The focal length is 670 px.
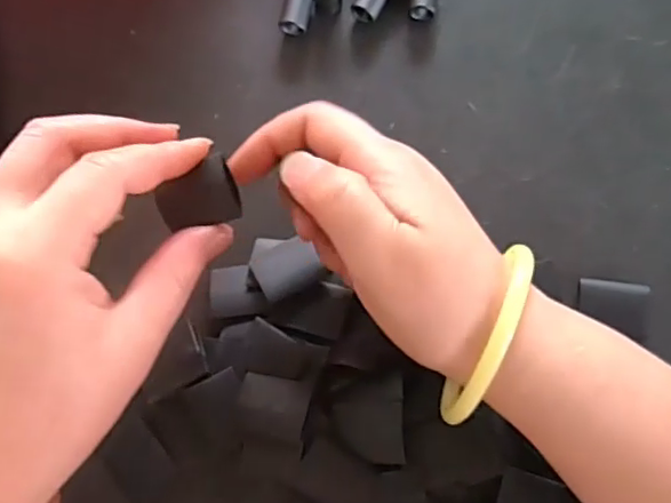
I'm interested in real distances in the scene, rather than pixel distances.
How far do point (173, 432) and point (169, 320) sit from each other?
8.3cm

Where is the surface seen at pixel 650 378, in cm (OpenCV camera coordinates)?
(10.8, 4.3, 22.6)

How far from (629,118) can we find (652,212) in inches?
1.86

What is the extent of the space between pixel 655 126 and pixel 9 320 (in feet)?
0.949

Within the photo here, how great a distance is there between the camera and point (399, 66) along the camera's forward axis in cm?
33.3

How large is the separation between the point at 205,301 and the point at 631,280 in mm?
198

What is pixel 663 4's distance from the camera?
328 millimetres

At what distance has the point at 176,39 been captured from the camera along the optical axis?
1.128 feet

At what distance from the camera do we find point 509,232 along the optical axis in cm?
31.2

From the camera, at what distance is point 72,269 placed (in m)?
0.215

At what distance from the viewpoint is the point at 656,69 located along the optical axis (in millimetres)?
323

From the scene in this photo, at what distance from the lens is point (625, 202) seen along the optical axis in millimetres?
312

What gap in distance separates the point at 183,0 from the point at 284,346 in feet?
0.620

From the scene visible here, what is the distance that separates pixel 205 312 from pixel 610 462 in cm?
18.0

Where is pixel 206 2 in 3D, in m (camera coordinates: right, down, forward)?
(-0.067, -0.131, 0.347)

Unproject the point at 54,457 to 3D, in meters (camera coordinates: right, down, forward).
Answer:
(-0.089, 0.065, 0.219)

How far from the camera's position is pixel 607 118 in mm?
320

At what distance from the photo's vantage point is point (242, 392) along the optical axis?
0.940 ft
